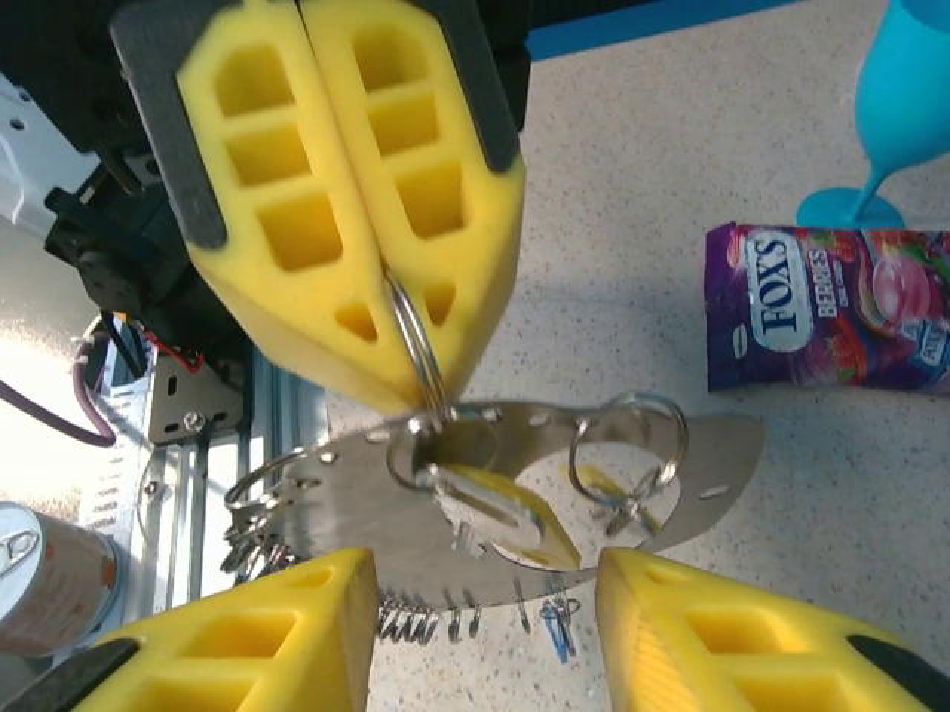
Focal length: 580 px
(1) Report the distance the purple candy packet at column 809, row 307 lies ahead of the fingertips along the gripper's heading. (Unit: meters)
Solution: 0.276 m.
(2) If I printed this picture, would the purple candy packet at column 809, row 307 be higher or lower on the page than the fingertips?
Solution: Higher.
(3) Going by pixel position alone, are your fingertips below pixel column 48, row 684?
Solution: No.
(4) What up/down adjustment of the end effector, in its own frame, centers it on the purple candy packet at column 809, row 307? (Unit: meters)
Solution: Down by 0.059 m.
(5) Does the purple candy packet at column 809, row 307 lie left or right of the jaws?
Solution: Right.
